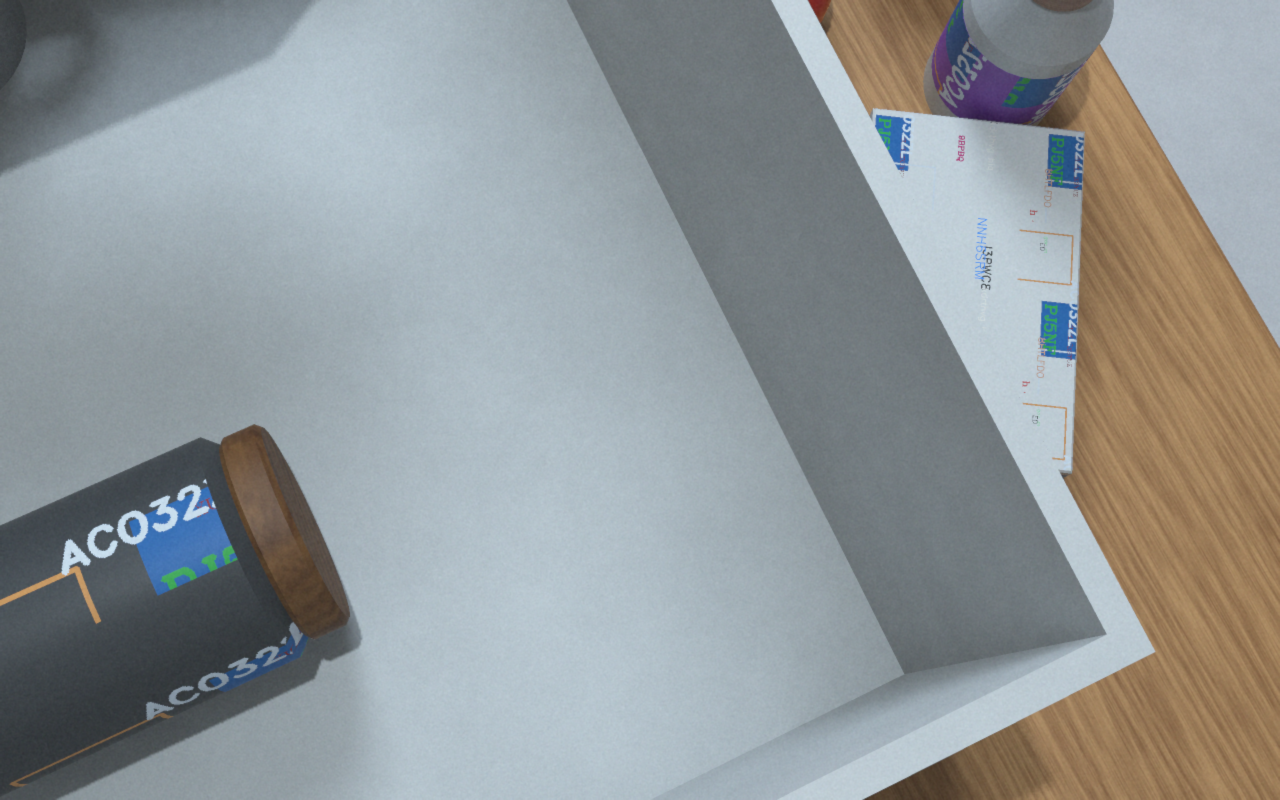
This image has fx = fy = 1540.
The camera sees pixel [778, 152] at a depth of 431 mm.
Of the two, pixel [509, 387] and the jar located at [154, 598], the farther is pixel [509, 387].
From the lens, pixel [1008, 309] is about 568 mm away.
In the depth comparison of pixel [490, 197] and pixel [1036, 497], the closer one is pixel [1036, 497].
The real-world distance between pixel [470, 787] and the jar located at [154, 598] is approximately 137 mm.
